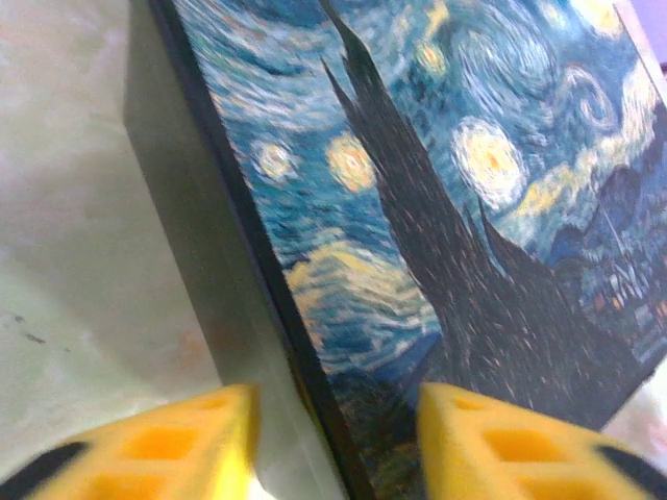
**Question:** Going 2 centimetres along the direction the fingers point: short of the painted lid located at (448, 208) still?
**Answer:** Yes.

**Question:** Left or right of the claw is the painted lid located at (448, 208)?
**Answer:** Right.

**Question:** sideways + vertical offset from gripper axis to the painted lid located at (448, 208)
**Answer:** Right 3.1 centimetres, up 2.6 centimetres.

